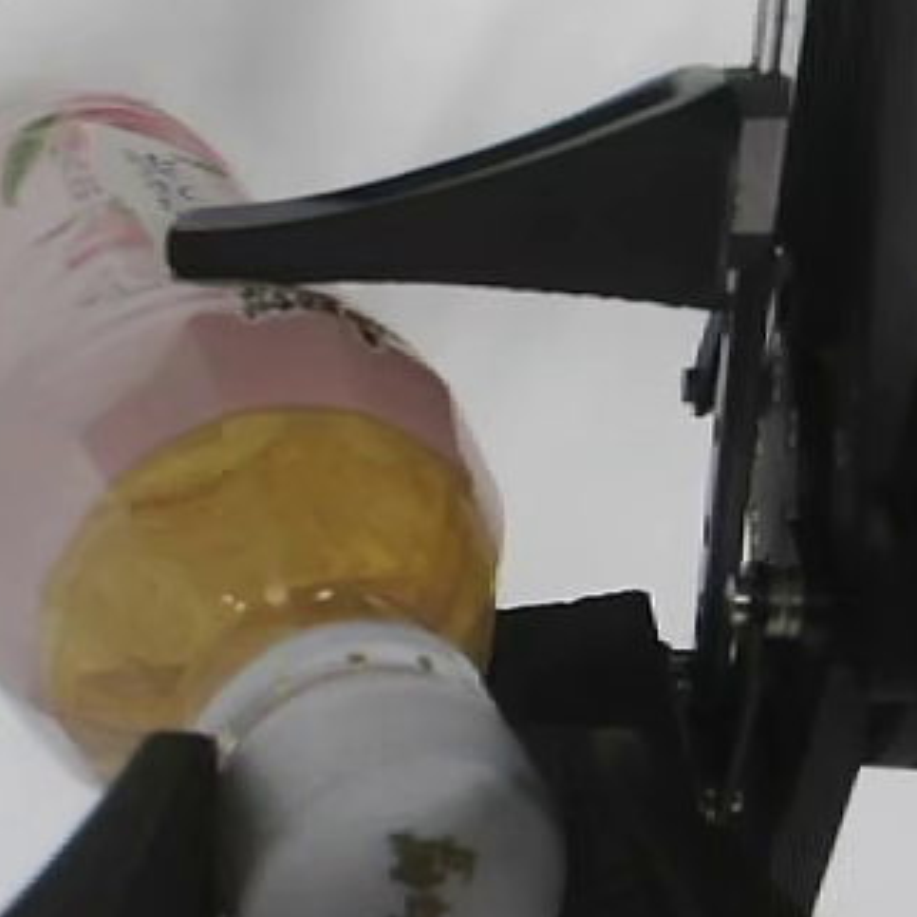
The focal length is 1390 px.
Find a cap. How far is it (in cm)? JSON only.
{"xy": [388, 818], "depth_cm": 10.7}
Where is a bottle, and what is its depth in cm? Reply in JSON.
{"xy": [223, 505], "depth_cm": 15.3}
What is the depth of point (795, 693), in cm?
18.1
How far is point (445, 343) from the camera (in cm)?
39.2
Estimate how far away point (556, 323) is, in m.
0.41
